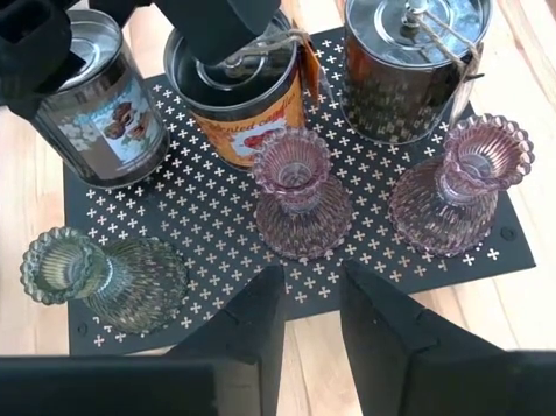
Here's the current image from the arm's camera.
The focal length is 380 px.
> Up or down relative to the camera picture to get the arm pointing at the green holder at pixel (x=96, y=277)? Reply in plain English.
Go down to aim at the green holder at pixel (x=96, y=277).
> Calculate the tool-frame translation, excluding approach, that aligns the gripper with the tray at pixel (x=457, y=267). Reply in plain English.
In the gripper's own frame, pointing the fingers straight at the tray at pixel (x=457, y=267) calls for a shift of 10.6 centimeters right and 6.4 centimeters down.
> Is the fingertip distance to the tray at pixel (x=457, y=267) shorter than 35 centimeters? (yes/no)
Yes.
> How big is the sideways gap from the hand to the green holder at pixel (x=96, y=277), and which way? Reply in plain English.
10.7 centimeters left or so.
